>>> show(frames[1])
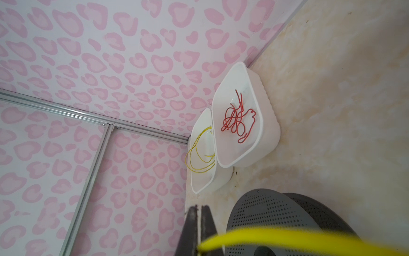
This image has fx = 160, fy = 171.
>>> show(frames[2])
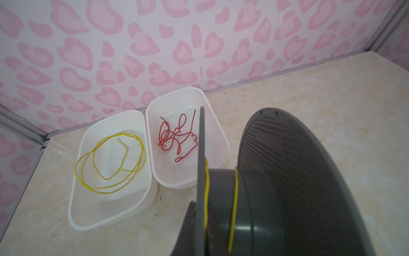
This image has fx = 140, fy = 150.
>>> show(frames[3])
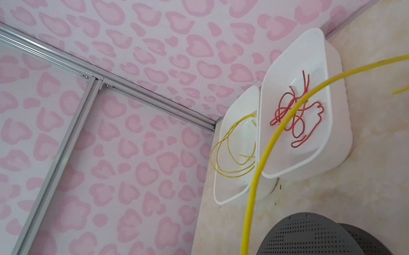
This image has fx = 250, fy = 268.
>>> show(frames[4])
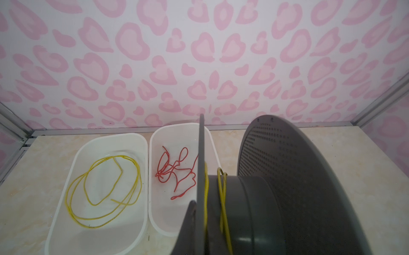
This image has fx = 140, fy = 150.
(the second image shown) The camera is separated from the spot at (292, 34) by 42.6 cm.
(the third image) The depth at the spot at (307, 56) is 47.0 cm.
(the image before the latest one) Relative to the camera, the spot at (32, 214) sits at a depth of 64.4 cm.
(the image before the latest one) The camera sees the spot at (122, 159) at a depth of 80.4 cm.
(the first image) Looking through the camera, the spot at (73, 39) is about 45.3 cm away.
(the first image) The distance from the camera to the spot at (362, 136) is 21.6 cm.
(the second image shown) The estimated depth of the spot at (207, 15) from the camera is 35.2 cm.
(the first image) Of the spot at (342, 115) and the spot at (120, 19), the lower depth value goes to the spot at (342, 115).
